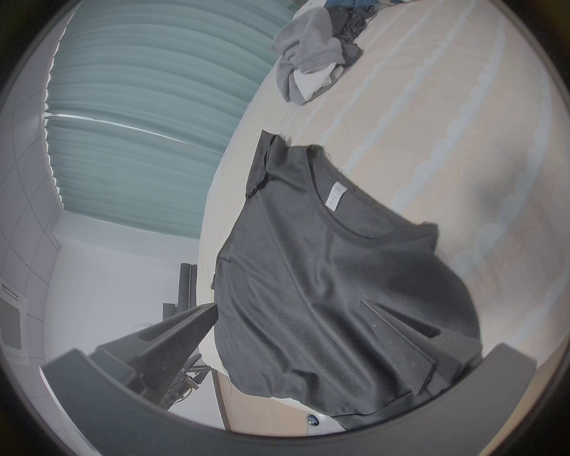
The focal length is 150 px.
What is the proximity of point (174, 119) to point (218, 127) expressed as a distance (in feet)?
1.41

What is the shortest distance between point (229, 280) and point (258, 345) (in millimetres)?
209

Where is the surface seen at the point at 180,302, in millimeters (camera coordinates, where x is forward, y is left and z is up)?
(1763, 1449, -1036)

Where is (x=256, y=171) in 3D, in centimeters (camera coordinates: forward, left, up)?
(33.3, 6.3, 13.0)

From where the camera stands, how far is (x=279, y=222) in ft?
0.84

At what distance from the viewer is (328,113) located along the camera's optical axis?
0.21 m

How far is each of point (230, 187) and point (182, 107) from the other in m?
1.18

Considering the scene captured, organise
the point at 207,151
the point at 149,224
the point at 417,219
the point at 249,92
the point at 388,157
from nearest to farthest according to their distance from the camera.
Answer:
the point at 417,219 < the point at 388,157 < the point at 249,92 < the point at 207,151 < the point at 149,224

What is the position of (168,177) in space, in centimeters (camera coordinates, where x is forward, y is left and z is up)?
(146.9, 134.0, 58.3)

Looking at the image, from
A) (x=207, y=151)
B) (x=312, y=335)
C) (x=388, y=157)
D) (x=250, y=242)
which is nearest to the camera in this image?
(x=388, y=157)

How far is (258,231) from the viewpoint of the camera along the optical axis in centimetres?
31.7

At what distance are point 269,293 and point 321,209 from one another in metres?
0.16

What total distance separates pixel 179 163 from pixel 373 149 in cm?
185.5

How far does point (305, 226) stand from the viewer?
208 mm

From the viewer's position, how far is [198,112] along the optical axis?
1065 mm

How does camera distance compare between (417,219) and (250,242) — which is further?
(250,242)

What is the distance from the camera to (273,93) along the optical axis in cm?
48.4

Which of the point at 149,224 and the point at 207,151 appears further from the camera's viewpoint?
the point at 149,224

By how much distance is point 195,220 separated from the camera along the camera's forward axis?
211.0 cm

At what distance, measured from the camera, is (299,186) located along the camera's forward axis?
0.23 metres

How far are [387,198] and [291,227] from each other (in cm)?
13.9

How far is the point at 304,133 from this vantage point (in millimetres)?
255

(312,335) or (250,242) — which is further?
(250,242)
